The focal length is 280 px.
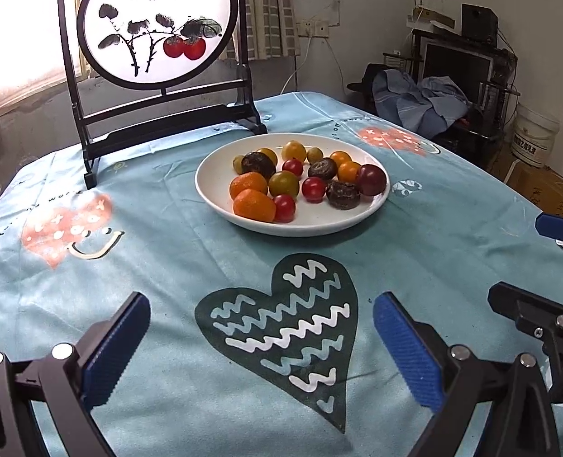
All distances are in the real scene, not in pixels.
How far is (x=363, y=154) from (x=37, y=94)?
3.832 feet

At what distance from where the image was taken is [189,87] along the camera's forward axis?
100.9 centimetres

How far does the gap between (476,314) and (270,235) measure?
0.24 m

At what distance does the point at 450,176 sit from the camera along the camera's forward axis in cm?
40.2

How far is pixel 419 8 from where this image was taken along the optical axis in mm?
1001

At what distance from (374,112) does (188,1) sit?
1.03 meters

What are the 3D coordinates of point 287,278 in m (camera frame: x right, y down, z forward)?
(0.006, 0.047, 0.260)

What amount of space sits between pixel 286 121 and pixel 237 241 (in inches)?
15.05

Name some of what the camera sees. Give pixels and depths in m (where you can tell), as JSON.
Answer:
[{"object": "black-framed round painted screen", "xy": [156, 13], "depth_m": 0.349}, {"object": "light blue tablecloth", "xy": [169, 253], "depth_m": 0.283}, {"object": "dark red plum", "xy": [373, 179], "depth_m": 0.318}, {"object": "white plate", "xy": [215, 195]}]

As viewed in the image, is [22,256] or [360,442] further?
[22,256]

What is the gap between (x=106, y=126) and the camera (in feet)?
2.95

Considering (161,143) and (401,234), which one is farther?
(161,143)

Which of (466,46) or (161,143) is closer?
(161,143)

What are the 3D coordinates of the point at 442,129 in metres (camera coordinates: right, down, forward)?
(0.640, -0.378, 0.911)

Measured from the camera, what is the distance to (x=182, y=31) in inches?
15.31

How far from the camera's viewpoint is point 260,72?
3.579 feet

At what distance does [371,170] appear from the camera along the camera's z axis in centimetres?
32.0

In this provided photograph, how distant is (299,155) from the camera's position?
41.5 cm
